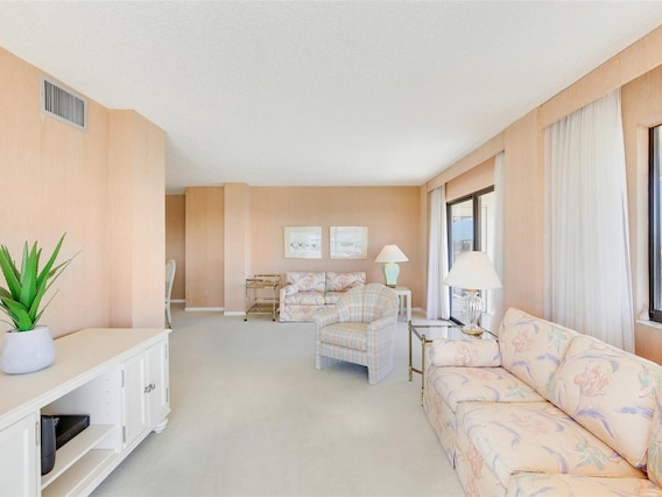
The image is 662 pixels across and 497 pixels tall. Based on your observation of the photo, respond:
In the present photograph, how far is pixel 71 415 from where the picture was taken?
170 cm

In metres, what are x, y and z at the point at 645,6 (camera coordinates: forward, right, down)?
(1.40, 1.49, -1.15)

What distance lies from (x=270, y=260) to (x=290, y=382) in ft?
11.5

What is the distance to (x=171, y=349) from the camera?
3.82 meters

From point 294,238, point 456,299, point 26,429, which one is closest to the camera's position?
point 26,429

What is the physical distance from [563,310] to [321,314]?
217 cm

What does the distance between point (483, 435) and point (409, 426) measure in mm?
918

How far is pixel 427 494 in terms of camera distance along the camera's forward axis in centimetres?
160

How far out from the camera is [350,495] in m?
1.59

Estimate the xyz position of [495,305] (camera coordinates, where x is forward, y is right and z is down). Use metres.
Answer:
(3.12, 1.73, 0.59)

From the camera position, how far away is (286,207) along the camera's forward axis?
240 inches

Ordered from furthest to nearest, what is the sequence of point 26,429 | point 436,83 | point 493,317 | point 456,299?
point 456,299 → point 493,317 → point 436,83 → point 26,429

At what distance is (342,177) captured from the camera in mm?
5221

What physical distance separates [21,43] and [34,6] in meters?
0.43

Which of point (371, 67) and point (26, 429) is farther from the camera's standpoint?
point (371, 67)

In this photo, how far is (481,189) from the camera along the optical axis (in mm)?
3939

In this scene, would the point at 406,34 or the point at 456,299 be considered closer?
the point at 406,34

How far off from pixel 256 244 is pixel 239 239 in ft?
1.53

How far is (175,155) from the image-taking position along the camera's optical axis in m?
3.85

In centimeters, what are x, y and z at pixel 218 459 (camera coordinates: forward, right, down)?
(186, -70, 131)

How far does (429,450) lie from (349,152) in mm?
3118

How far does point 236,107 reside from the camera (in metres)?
2.47

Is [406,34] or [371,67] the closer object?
[406,34]
